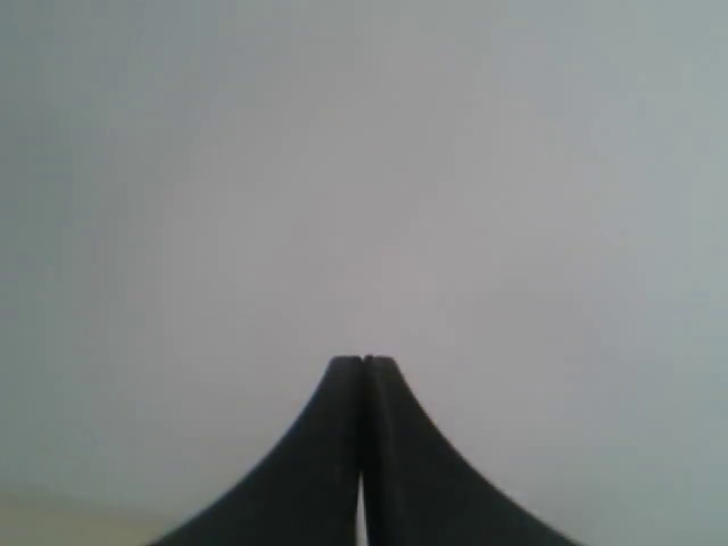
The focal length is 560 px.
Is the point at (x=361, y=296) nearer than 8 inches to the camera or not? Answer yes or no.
no
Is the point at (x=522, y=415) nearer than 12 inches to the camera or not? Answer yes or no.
no
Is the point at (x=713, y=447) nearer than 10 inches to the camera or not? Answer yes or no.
no
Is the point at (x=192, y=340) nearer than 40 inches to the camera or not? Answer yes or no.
yes
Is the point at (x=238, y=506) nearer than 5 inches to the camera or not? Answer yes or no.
yes
